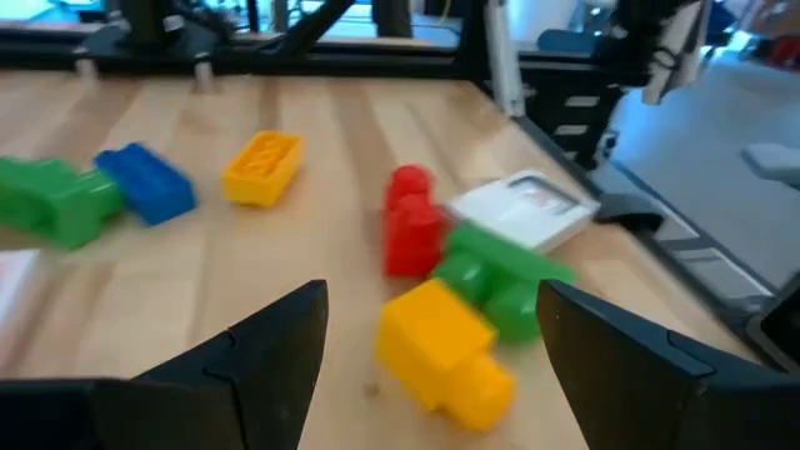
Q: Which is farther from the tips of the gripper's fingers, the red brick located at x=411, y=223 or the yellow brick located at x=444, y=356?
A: red brick
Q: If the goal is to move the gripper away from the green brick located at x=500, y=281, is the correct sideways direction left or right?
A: left
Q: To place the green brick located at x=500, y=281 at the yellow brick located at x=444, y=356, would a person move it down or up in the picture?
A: down
